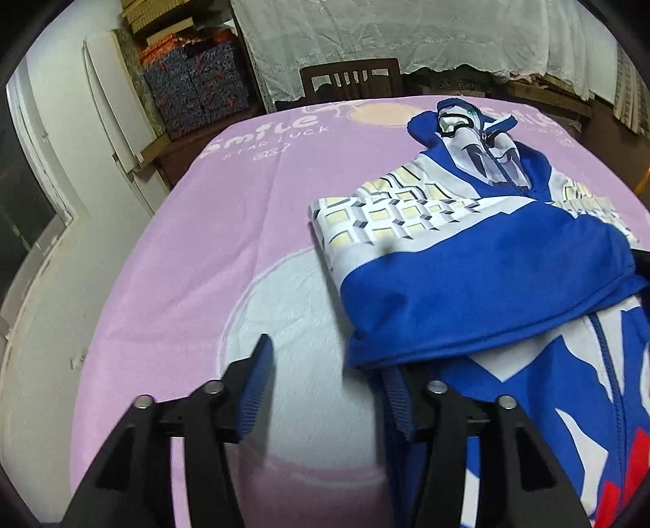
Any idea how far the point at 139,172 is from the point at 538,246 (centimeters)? 138.5
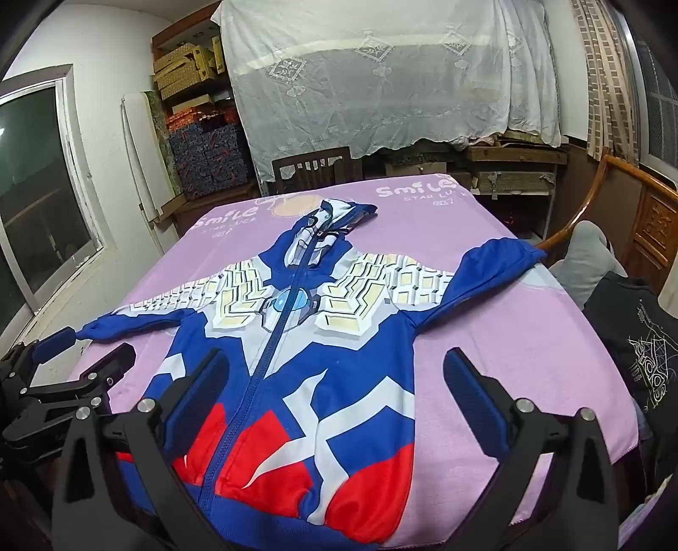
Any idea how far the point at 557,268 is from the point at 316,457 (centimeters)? 60.9
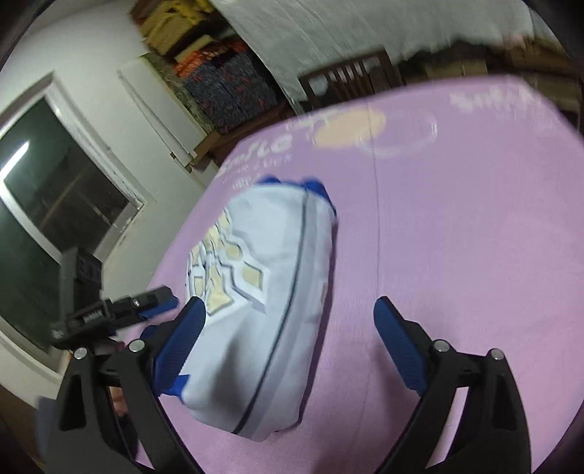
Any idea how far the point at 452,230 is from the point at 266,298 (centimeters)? 17.2
